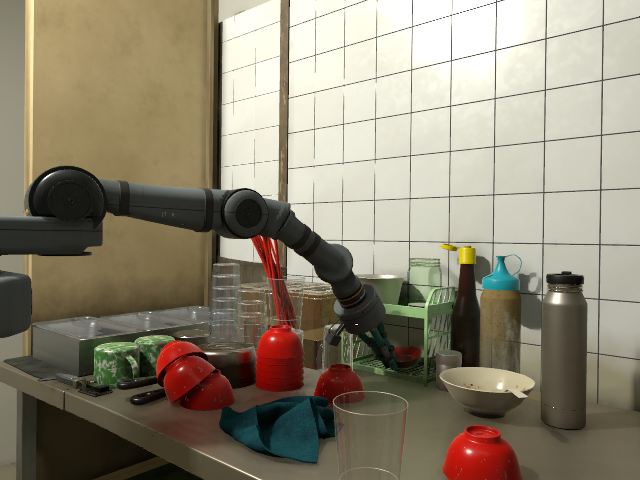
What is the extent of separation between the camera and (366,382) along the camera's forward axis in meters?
1.148

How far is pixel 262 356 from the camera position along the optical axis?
1.083 metres

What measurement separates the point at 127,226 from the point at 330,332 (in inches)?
31.34

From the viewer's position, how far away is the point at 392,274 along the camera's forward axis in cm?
133.5

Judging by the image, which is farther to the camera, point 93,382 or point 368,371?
point 368,371

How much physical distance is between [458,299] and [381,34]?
71.9cm

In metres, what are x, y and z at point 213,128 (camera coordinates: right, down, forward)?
(-0.371, -0.388, 1.798)

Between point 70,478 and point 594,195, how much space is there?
151.0cm

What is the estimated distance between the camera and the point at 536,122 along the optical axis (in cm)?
110.1

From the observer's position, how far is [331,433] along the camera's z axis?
84.0cm

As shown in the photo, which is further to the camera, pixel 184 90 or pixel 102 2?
pixel 184 90

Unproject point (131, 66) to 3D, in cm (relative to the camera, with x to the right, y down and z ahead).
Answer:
(-57.0, -52.5, 156.4)

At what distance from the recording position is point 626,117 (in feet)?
3.254

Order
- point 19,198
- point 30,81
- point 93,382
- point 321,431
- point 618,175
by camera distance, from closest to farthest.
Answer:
point 321,431 → point 618,175 → point 93,382 → point 30,81 → point 19,198

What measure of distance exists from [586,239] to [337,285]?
50.8 cm

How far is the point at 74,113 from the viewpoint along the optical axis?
1437 mm

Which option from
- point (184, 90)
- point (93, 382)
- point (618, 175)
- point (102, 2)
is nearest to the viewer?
point (618, 175)

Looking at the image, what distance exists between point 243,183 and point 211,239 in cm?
22.8

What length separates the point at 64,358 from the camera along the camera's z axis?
3.967 feet

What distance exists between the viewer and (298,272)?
1.552 m

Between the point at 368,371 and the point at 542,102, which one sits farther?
the point at 368,371

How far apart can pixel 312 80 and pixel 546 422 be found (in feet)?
3.556

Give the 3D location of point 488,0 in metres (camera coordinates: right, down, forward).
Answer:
(0.382, -0.542, 1.171)
